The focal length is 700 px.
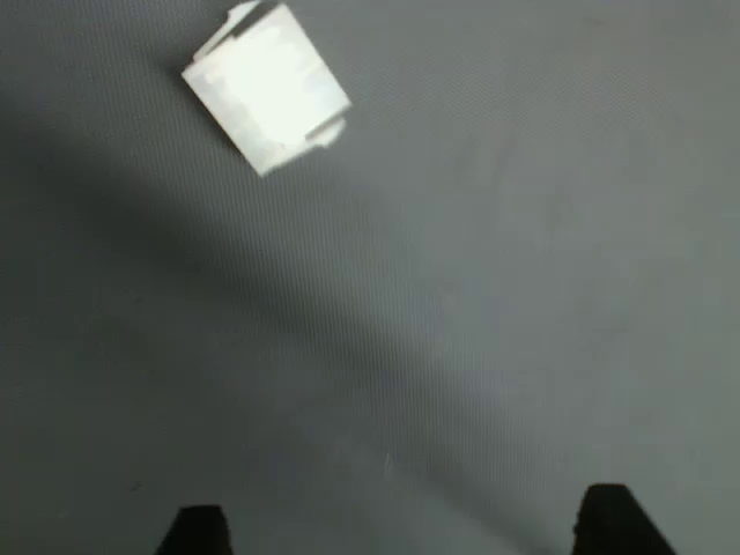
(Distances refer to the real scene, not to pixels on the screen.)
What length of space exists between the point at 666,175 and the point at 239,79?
0.367ft

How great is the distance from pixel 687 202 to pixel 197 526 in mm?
150

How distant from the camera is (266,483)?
19.1cm

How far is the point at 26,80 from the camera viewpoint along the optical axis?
147 millimetres

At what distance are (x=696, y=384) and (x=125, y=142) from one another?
17.1 centimetres

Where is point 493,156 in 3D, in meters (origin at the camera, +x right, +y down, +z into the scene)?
(0.030, -0.030, 0.173)

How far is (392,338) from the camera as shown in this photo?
0.604 ft

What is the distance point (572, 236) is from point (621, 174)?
0.020 m

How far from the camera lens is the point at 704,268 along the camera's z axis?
0.197m

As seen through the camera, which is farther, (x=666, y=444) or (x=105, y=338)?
(x=666, y=444)

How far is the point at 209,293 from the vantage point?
170 millimetres

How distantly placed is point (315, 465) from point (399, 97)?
100 mm

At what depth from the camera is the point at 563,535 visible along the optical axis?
0.220 m

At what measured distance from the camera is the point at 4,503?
0.582 feet

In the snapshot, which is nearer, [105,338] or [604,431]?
[105,338]

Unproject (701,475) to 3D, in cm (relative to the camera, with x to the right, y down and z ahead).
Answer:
(10.4, 6.2, 22.3)

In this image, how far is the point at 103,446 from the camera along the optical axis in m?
0.178

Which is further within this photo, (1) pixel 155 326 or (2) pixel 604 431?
(2) pixel 604 431

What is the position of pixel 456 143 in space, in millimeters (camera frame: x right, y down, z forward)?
(20, -33, 170)

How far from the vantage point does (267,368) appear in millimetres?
180

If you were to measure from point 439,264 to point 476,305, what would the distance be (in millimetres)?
16
